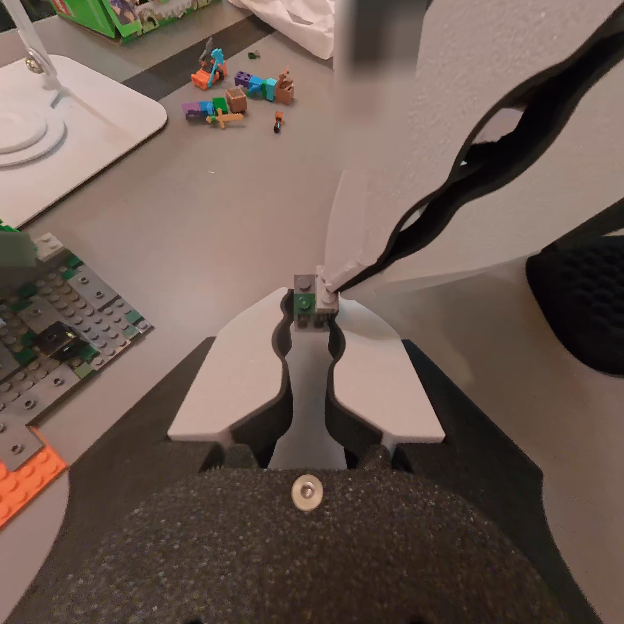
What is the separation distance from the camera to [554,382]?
204 mm

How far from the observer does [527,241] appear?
68 mm

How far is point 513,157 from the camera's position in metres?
0.064

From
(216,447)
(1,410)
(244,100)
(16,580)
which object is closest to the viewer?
(216,447)

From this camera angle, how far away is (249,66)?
32.1cm

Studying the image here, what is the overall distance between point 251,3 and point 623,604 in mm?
674

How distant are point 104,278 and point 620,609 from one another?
38.7 centimetres

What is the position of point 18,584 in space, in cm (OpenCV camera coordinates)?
(-14.0, 13.1, 12.5)

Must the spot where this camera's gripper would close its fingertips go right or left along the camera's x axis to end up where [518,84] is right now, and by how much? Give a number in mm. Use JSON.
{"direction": "right", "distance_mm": 40}

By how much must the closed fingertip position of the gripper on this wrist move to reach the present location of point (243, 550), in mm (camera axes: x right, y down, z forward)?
(-10, 47, -102)

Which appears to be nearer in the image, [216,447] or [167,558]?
[167,558]

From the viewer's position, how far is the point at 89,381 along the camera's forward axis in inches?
6.45

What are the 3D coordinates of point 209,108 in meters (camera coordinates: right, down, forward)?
(-0.102, -0.203, 0.261)

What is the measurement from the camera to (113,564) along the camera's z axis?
0.132 feet

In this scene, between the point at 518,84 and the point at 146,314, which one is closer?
the point at 518,84

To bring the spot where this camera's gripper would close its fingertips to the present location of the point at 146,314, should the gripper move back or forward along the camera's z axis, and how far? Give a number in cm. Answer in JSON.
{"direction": "forward", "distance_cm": 4.2}

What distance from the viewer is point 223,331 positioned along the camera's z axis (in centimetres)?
9.6

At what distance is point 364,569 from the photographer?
0.040 meters

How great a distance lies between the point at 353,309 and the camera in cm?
11.1

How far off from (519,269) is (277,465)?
0.267 metres

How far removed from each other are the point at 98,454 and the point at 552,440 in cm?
26.0

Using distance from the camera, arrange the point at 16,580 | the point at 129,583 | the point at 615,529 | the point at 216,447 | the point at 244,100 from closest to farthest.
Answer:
the point at 129,583
the point at 216,447
the point at 16,580
the point at 615,529
the point at 244,100

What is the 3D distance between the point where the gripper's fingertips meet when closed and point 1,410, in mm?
186

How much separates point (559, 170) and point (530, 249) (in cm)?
1.9

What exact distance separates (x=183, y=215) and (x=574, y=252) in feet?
1.139

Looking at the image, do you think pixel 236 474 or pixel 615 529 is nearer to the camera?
pixel 236 474

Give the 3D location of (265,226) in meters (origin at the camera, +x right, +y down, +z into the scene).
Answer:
(-0.041, -0.075, 0.229)
